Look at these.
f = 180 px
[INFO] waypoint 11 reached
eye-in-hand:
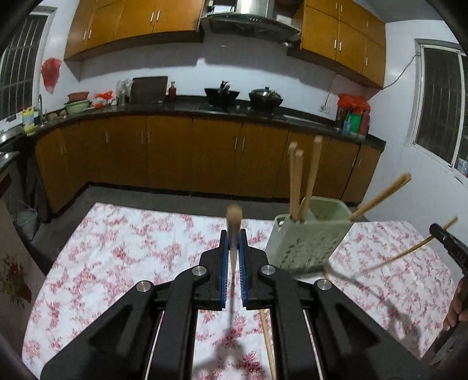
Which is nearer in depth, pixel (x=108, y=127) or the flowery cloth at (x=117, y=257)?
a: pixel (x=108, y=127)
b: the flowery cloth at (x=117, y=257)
b
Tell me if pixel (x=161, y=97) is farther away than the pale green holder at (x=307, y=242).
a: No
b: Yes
b
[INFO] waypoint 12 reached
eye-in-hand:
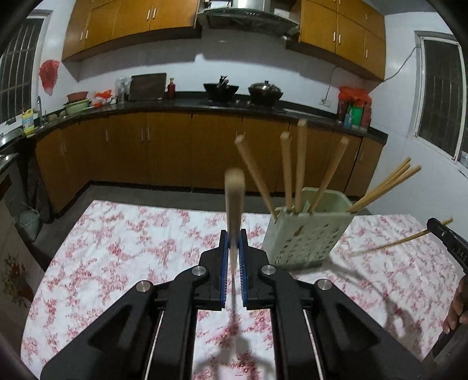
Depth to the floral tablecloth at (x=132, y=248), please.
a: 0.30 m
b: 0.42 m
a
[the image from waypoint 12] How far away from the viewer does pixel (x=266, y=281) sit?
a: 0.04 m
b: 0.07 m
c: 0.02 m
b
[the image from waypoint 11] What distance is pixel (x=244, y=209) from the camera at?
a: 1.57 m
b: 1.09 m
a
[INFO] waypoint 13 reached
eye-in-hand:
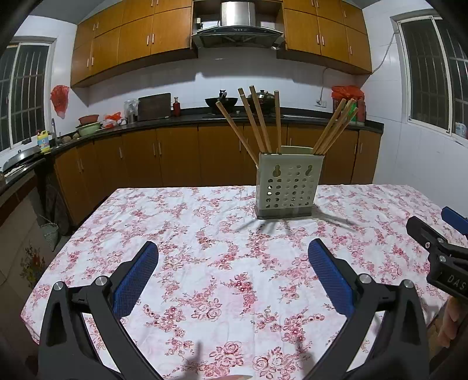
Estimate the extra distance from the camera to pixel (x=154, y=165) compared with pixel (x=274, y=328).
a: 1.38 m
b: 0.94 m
a
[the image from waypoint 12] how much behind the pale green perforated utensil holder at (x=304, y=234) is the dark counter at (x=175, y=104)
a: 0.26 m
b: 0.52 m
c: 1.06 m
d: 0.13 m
c
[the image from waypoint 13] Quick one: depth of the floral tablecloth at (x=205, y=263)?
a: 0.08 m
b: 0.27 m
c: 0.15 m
b
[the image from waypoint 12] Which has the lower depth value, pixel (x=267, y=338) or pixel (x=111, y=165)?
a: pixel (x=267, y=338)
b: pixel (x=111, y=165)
a
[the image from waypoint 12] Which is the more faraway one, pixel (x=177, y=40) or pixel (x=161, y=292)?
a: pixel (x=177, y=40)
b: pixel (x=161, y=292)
a
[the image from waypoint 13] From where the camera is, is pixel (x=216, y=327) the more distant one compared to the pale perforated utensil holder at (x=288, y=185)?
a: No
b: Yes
a
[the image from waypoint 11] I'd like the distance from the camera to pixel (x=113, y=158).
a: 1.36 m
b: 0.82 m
a
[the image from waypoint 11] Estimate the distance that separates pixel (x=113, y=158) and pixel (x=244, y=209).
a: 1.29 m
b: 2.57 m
a
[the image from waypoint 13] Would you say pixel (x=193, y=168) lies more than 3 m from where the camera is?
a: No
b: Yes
a
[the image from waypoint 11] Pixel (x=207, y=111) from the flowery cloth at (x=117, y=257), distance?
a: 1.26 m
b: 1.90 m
a
